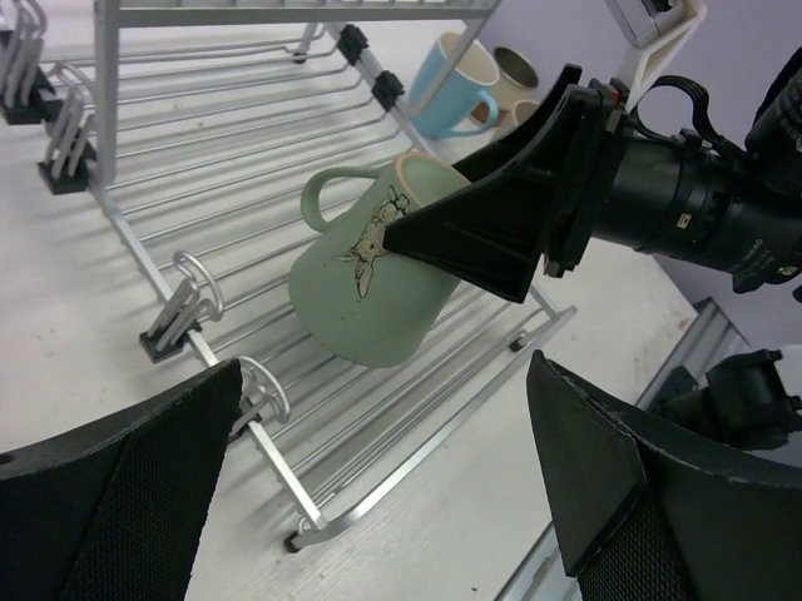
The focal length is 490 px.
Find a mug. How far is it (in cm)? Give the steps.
Pixel: (370, 282)
Opposite edges: (330, 220), (450, 295)
Apparent size = sqrt((450 - 330)**2 + (295 - 220)**2) = 142 px
Real size ~ 8.8 cm
Distance from the camera = focal length * real size / apparent size = 490 * 8.8 / 142 = 30.4 cm
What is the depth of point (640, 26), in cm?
21.2
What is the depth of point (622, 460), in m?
0.090
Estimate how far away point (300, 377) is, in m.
0.395
